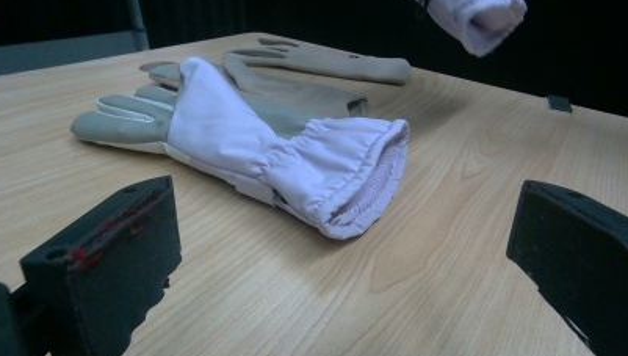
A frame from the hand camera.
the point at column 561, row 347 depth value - 14.0 centimeters
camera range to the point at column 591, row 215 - 6.7 centimeters
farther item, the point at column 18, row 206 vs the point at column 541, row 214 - the point at column 18, row 206
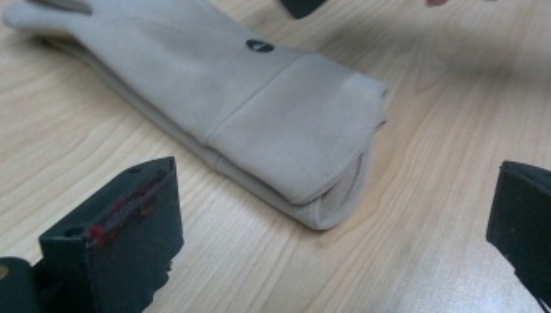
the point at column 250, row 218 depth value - 15.6 centimeters
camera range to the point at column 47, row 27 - 21.7 centimeters
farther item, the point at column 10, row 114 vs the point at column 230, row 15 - the point at column 230, row 15
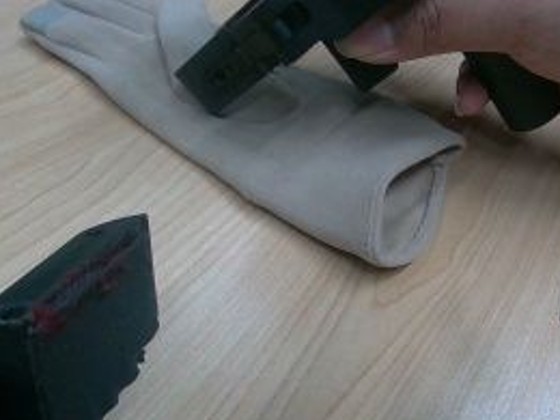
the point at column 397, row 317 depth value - 14.6 centimeters
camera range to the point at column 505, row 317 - 14.6 centimeters
